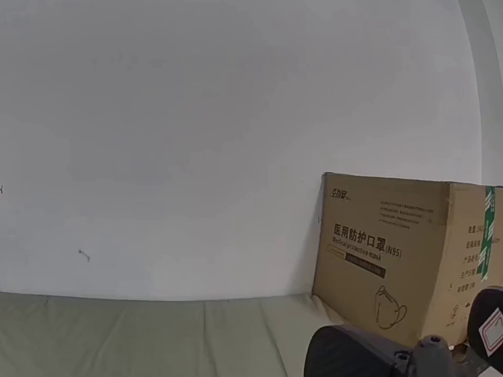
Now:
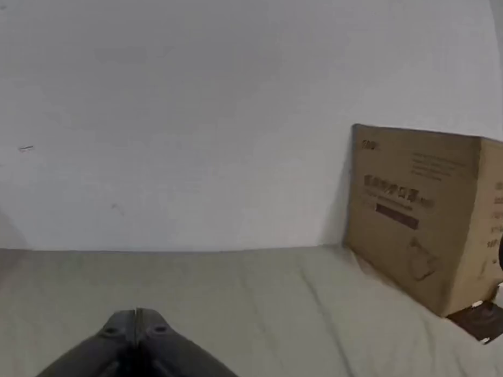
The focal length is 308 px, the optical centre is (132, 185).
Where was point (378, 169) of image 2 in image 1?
[347, 217]
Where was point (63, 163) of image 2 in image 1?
[32, 208]
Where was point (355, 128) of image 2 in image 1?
[326, 177]
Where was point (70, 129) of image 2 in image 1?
[40, 174]
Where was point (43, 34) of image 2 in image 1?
[19, 80]
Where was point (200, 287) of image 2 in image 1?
[159, 336]
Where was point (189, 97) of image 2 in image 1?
[156, 148]
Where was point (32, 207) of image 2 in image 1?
[0, 249]
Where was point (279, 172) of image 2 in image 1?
[246, 222]
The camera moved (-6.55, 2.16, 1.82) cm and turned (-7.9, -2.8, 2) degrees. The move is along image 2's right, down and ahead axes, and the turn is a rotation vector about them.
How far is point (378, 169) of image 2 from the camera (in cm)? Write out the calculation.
In image 1: (347, 217)
Lens distortion: too large to triangulate
Depth by eye ~ 86.3 cm
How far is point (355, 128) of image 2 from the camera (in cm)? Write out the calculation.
In image 1: (326, 177)
Lens distortion: too large to triangulate
Depth by eye ~ 99.5 cm
